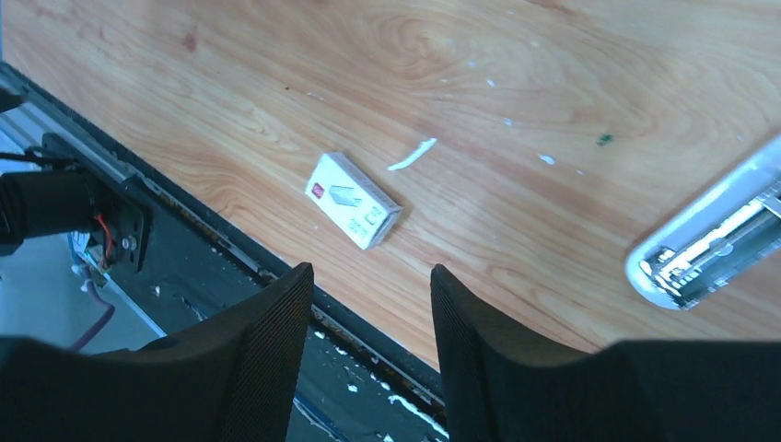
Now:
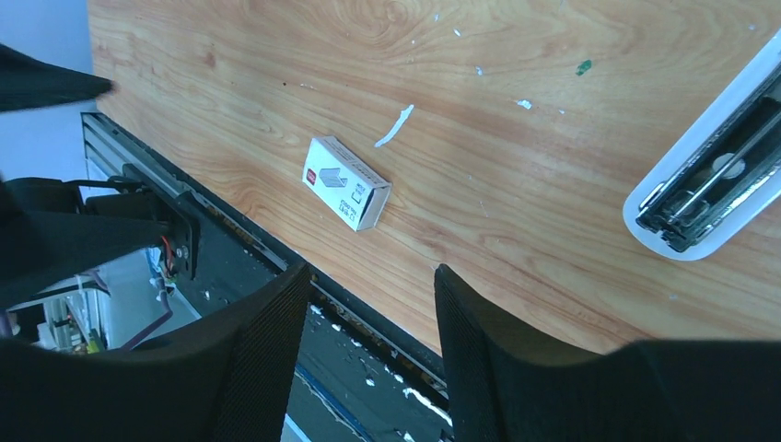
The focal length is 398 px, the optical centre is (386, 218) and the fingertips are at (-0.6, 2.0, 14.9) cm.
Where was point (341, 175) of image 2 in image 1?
[355, 195]
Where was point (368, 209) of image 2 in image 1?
[381, 231]
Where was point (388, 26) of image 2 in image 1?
[418, 59]
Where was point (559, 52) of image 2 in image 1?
[584, 122]
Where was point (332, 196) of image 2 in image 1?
[340, 213]
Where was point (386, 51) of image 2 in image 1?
[412, 82]
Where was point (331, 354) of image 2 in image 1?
[309, 360]
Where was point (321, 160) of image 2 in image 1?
[333, 177]
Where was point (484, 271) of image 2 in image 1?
[488, 297]
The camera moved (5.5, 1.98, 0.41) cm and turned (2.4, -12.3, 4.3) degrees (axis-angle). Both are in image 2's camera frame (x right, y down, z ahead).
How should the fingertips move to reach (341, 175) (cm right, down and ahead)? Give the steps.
Match in image 1: (355, 195)
Lens distortion: small
Without the rotation = (355, 195) rotated by (-2.4, 12.3, -4.3) degrees = (440, 211)
Shift in x = 440 - 341 = 99 px
Pixels from centre = 440 - 386 = 54 px
Depth = (focal length · move right - pixels from centre · move ahead) / shift = (398 · 5.5 - 54 · 0.41) / 99 = (2189 - 22.14) / 99 = 2166.86 / 99 = 21.9 cm
Right of the camera = (x - centre x) · depth / focal length = (341 - 386) · 21.9 / 398 = -2.5 cm
Down from the camera = (y - centre y) · depth / focal length = (175 - 218) · 21.9 / 398 = -2.4 cm
Offset = (right, down, depth) - fingertips = (-2.5, -2.4, 21.9) - (-0.6, 2.0, 14.9) = (-1.9, -4.4, 7.0) cm
Between the fingers? no
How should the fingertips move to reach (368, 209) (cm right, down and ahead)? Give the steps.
Match in image 1: (381, 231)
Lens distortion: small
Without the rotation = (381, 231) rotated by (-2.4, 12.3, -4.3) degrees = (469, 245)
Shift in x = 469 - 368 = 101 px
Pixels from centre = 469 - 386 = 83 px
Depth = (focal length · move right - pixels from centre · move ahead) / shift = (398 · 5.5 - 83 · 0.41) / 101 = (2189 - 34.03) / 101 = 2154.97 / 101 = 21.3 cm
Right of the camera = (x - centre x) · depth / focal length = (368 - 386) · 21.3 / 398 = -1.0 cm
Down from the camera = (y - centre y) · depth / focal length = (209 - 218) · 21.3 / 398 = -0.5 cm
Offset = (right, down, depth) - fingertips = (-1.0, -0.5, 21.3) - (-0.6, 2.0, 14.9) = (-0.4, -2.5, 6.4) cm
Between the fingers? no
